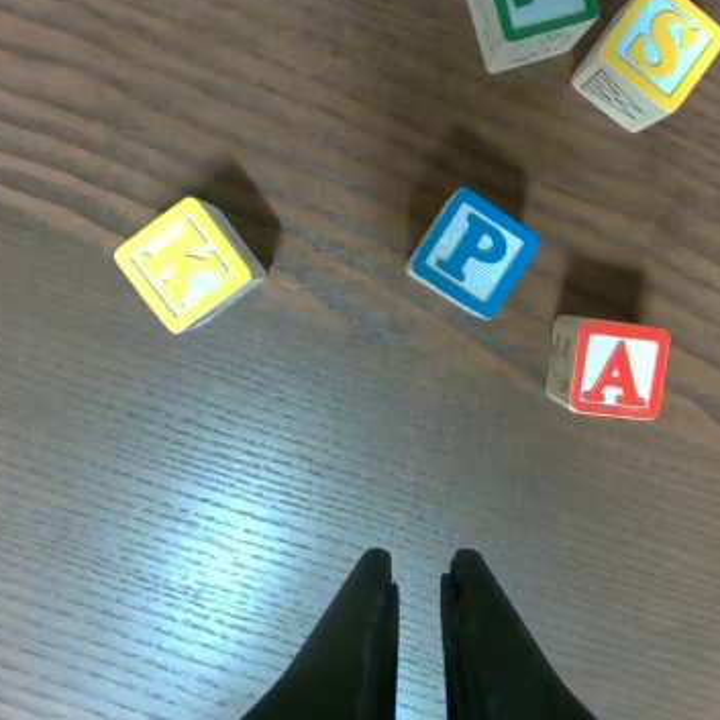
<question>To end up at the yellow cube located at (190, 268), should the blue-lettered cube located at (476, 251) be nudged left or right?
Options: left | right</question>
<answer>left</answer>
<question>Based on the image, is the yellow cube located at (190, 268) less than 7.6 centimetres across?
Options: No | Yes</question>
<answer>Yes</answer>
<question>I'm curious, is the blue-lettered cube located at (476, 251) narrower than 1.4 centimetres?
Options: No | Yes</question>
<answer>No</answer>
